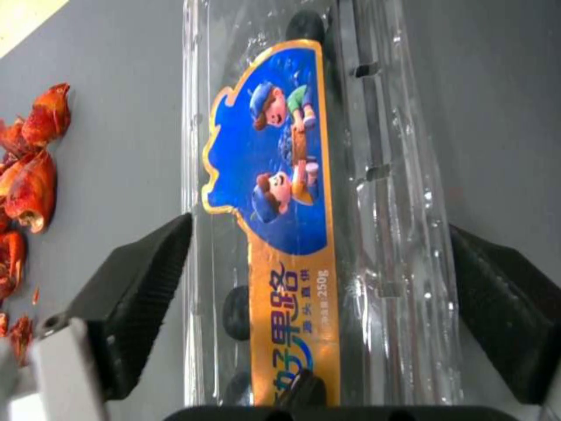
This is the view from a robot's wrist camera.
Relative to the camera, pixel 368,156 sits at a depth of 0.133 m.
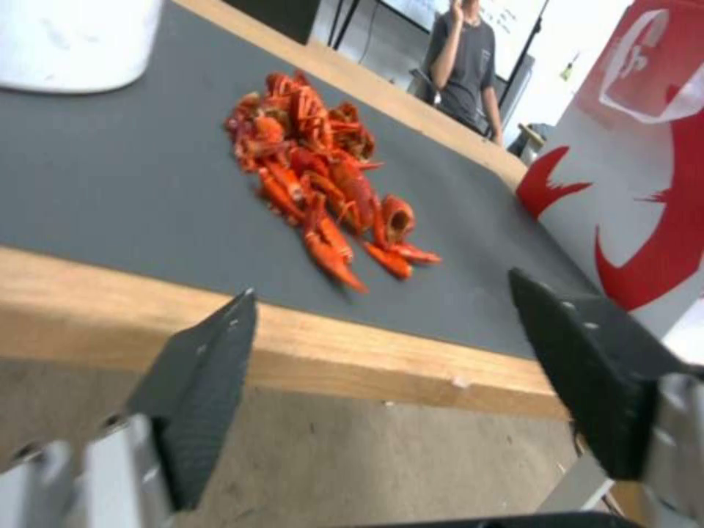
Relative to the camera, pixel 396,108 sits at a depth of 0.634 m.
